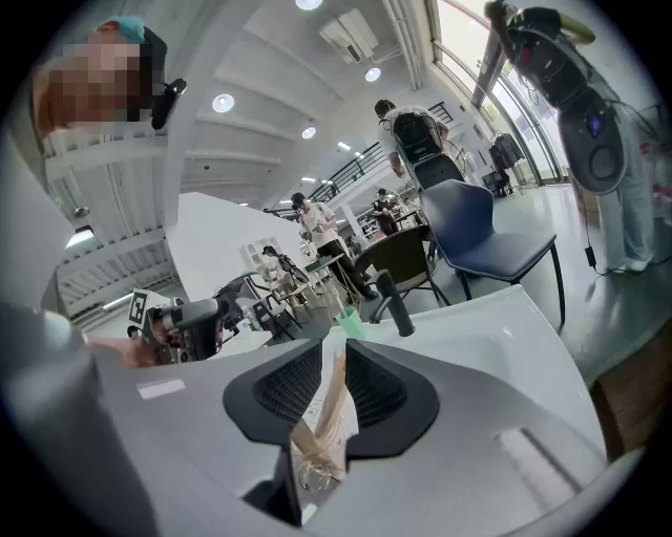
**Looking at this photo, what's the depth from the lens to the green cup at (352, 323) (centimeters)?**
Approximately 44.2 centimeters.

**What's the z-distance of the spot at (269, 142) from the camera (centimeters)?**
Approximately 468.2 centimeters.

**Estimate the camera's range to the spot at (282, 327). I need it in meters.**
Approximately 1.892 meters.

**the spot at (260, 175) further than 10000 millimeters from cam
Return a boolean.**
False

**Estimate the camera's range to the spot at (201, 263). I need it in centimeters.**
Approximately 232.5 centimeters.

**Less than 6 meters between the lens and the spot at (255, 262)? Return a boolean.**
True

